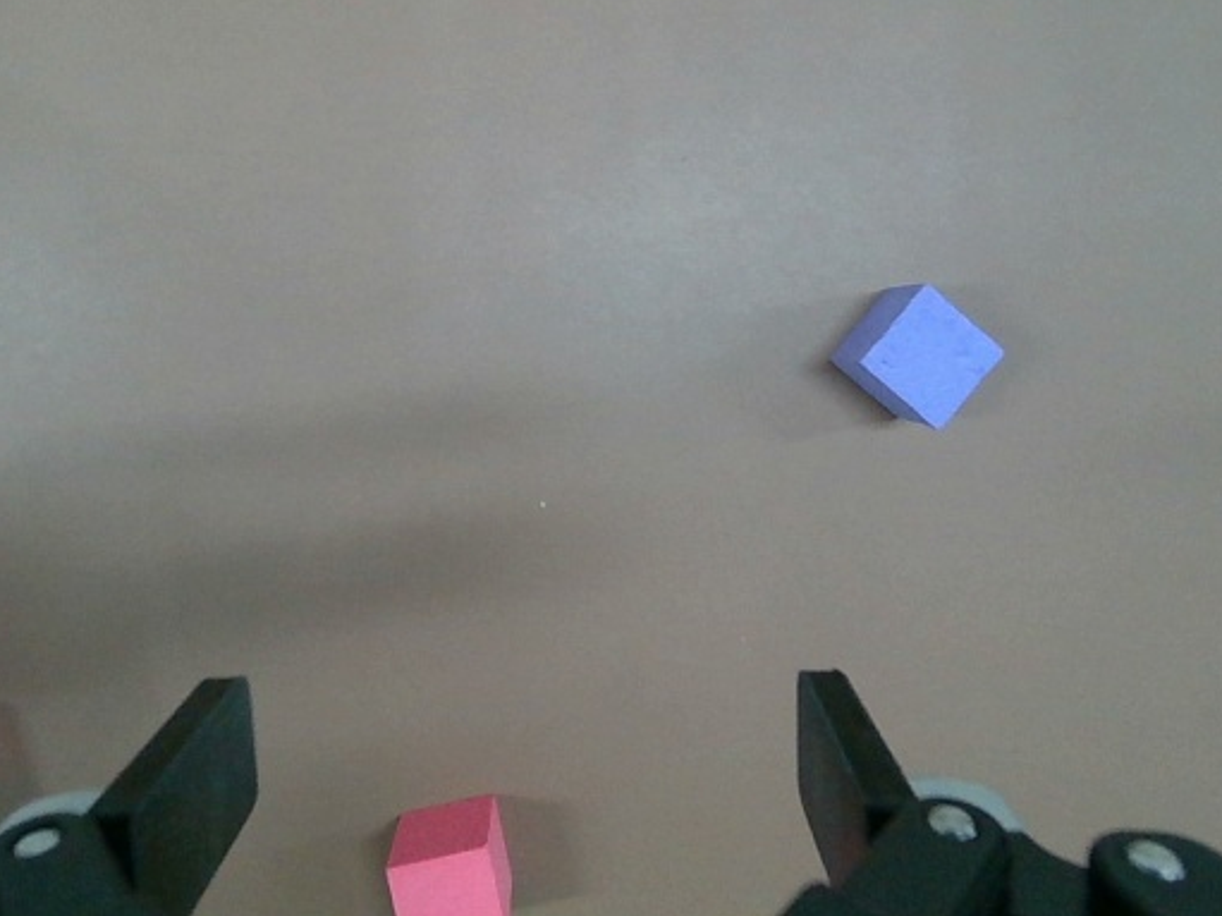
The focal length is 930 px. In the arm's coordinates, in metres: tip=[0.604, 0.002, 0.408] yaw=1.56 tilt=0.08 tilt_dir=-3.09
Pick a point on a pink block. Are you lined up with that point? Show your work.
Pink block: pixel (448, 869)
Where the gripper would land: (568, 419)
Error right in the picture ≈ -0.070 m
Error up in the picture ≈ -0.251 m
Picture right, in the arm's axes = (cos(yaw), sin(yaw)) = (cos(1.56), sin(1.56)) = (0.011, 1.000)
Picture up, in the arm's axes = (-sin(yaw), cos(yaw)) = (-1.000, 0.011)
Move = error right * picture right + error up * picture up = -0.070 * (0.011, 1.000) + (-0.251) * (-1.000, 0.011) = (0.250, -0.073) m
Goal = tip + move = (0.604, 0.002) + (0.250, -0.073) = (0.854, -0.071) m
Length of the move = sqrt(0.250^2 + (-0.073)^2) = 0.260 m
Lined up (within 0.02 m)? 0.260 >= 0.02, so no
